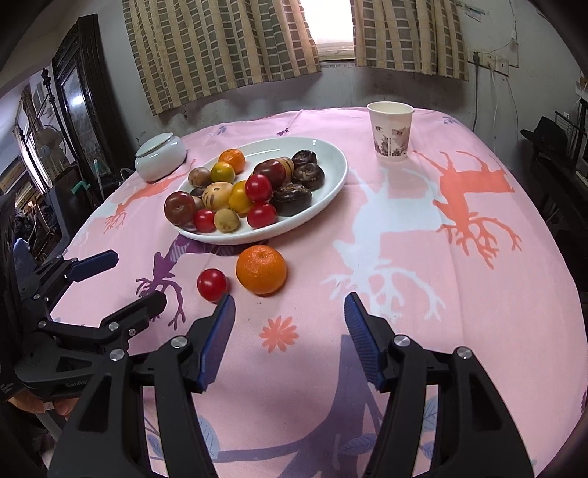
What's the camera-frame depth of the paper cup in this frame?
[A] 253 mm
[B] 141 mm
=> [A]
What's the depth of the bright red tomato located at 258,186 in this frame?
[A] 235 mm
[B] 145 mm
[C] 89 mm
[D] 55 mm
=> [A]
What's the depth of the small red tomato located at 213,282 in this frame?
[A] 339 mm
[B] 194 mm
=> [B]
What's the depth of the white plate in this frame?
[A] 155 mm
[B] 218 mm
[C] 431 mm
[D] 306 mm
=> [D]
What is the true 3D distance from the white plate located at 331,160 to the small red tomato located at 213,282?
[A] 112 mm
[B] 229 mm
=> [B]
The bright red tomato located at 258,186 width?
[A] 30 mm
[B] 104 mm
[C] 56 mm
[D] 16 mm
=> [A]
